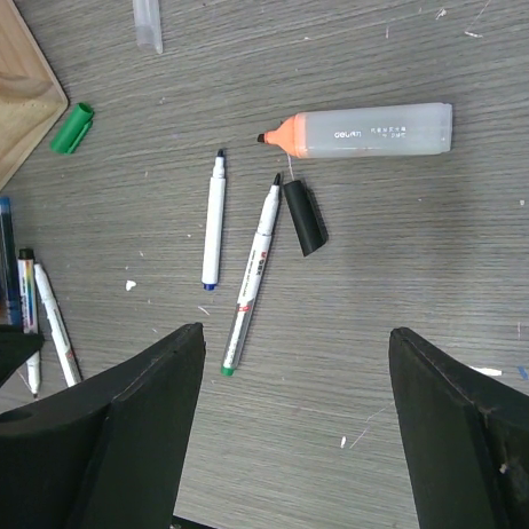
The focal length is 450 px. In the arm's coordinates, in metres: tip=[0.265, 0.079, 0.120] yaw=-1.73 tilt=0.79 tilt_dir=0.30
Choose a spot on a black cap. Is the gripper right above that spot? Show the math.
Black cap: pixel (306, 218)
Spot straight below the gripper: (379, 278)
Gap right in the image ≈ -0.040 m
Gap up in the image ≈ 0.033 m
Image right, in the arm's axes = (cos(yaw), sin(yaw)) = (cos(-1.73), sin(-1.73)) = (-0.159, -0.987)
Image up, in the arm's axes = (-sin(yaw), cos(yaw)) = (0.987, -0.159)
Move = gap right × image right + gap up × image up = -0.040 × (-0.159, -0.987) + 0.033 × (0.987, -0.159) = (0.039, 0.034) m
Target = tip + move = (0.265, 0.079) + (0.039, 0.034) = (0.304, 0.113) m
Distance to move = √(0.039² + 0.034²) = 0.052 m
Lined up (within 0.02 m)? 0.052 ≥ 0.02, so no
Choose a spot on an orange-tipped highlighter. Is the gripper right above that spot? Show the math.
Orange-tipped highlighter: pixel (365, 129)
Spot straight below the gripper: (379, 278)
Gap right in the image ≈ -0.005 m
Gap up in the image ≈ 0.077 m
Image right, in the arm's axes = (cos(yaw), sin(yaw)) = (cos(-1.73), sin(-1.73)) = (-0.159, -0.987)
Image up, in the arm's axes = (-sin(yaw), cos(yaw)) = (0.987, -0.159)
Move = gap right × image right + gap up × image up = -0.005 × (-0.159, -0.987) + 0.077 × (0.987, -0.159) = (0.077, -0.007) m
Target = tip + move = (0.265, 0.079) + (0.077, -0.007) = (0.342, 0.072) m
Distance to move = √(0.077² + (-0.007)²) = 0.077 m
Lined up (within 0.02 m)? 0.077 ≥ 0.02, so no
